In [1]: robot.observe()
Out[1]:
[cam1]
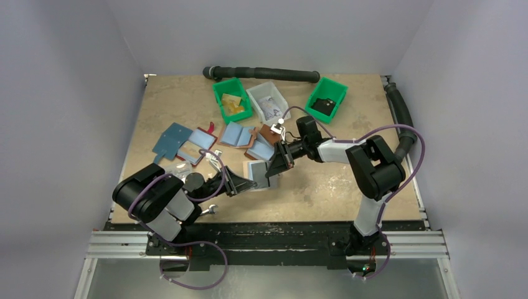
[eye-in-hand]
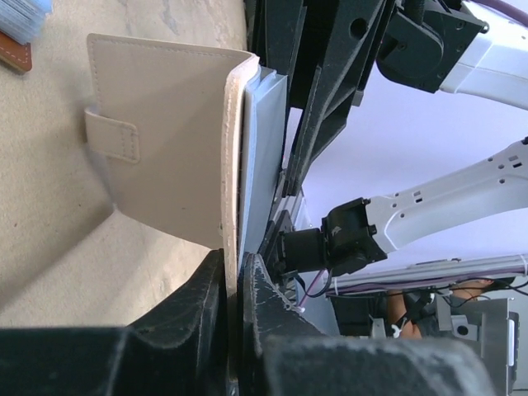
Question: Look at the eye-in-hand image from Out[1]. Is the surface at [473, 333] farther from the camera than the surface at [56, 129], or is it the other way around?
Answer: The surface at [473, 333] is farther.

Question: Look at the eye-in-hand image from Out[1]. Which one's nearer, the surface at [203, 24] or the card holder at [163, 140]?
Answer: The card holder at [163, 140], it seems.

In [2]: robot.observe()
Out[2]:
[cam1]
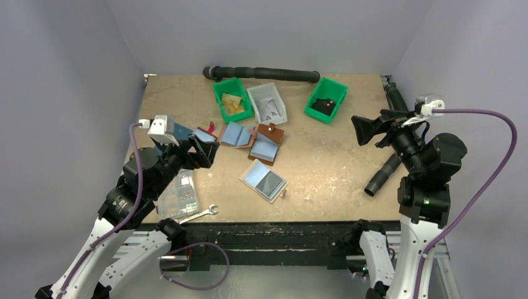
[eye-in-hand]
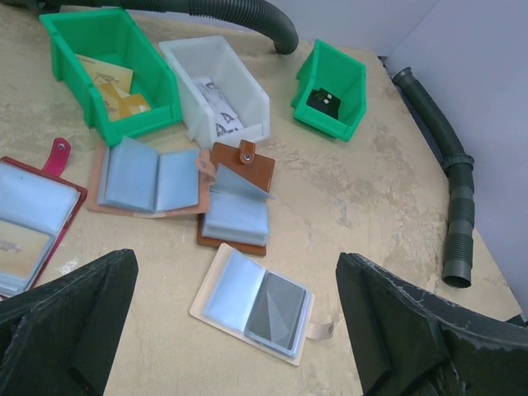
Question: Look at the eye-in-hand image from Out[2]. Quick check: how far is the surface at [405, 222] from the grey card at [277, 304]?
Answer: Best guess: 342 millimetres.

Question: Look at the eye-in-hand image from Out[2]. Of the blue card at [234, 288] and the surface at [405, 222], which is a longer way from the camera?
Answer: The surface at [405, 222] is farther.

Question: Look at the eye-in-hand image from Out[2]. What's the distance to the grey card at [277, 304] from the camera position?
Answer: The grey card at [277, 304] sits about 470 millimetres away.

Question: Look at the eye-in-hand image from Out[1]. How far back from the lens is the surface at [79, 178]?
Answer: That's 199 millimetres.

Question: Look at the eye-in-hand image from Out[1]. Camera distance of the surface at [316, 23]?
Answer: Somewhere near 167 millimetres.

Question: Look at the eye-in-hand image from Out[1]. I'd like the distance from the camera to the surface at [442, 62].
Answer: Its depth is about 272 millimetres.

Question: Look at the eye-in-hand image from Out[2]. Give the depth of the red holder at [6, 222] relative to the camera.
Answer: The red holder at [6, 222] sits about 379 millimetres away.

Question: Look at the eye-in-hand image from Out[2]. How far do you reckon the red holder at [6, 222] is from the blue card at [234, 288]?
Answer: I get 274 millimetres.

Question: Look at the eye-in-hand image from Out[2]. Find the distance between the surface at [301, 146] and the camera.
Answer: 659 millimetres from the camera.

